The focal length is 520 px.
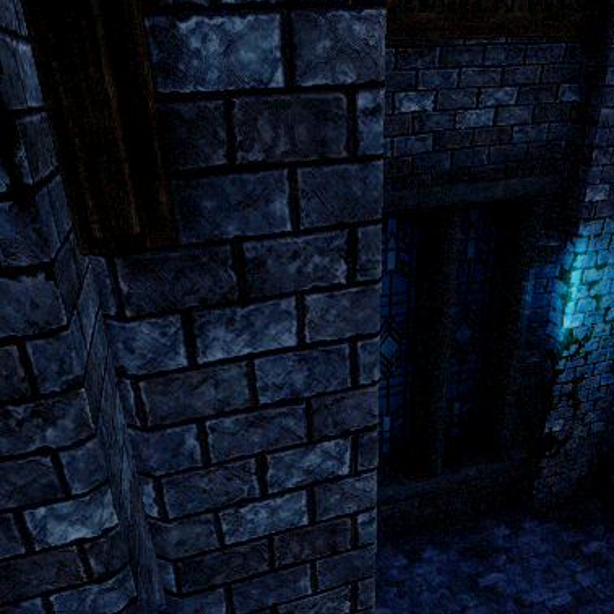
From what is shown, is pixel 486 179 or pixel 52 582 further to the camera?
pixel 486 179

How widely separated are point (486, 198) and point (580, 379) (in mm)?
2795

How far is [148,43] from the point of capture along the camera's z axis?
1.20 metres

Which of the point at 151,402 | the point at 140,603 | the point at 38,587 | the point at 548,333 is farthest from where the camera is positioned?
the point at 548,333

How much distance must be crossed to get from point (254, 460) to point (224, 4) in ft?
4.36

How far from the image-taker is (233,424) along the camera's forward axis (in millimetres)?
1665

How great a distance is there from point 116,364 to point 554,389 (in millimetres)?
6118

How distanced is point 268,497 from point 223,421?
37cm

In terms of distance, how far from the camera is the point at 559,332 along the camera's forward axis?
6108 mm

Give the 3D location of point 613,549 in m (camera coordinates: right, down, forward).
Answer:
(3.90, 3.09, 6.58)

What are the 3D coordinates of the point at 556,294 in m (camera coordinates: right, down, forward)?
(2.93, -0.14, 6.07)

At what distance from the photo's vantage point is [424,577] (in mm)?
6346

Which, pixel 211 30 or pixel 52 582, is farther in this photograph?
pixel 52 582

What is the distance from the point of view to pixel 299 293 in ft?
5.09

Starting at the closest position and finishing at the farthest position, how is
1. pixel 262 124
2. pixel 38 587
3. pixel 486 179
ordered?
pixel 262 124 → pixel 38 587 → pixel 486 179

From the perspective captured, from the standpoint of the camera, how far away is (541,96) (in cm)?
511

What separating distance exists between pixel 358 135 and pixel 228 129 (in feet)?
1.16

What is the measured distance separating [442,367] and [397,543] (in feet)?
8.45

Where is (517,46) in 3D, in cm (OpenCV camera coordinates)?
(197, -244, 485)

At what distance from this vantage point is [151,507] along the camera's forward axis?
1731 millimetres

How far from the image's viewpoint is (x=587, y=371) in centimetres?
638

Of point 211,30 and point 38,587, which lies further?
point 38,587

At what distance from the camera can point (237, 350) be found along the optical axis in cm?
157
